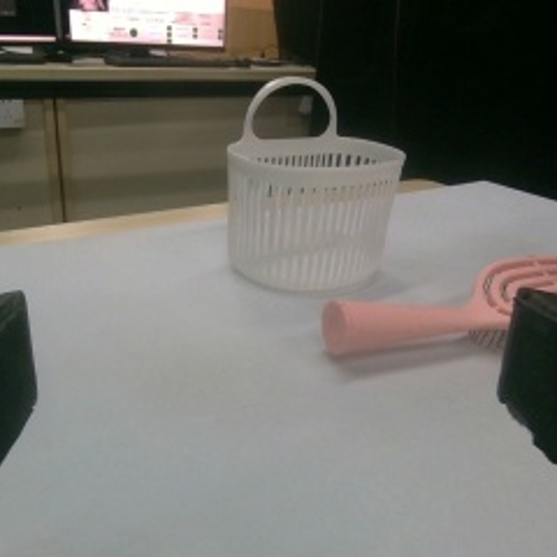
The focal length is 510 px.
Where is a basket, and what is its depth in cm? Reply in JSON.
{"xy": [312, 184], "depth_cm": 32.4}
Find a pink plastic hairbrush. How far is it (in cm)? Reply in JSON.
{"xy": [365, 326], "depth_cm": 27.4}
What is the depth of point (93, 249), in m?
0.42
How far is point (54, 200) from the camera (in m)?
1.49
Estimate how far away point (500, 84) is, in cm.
116.3
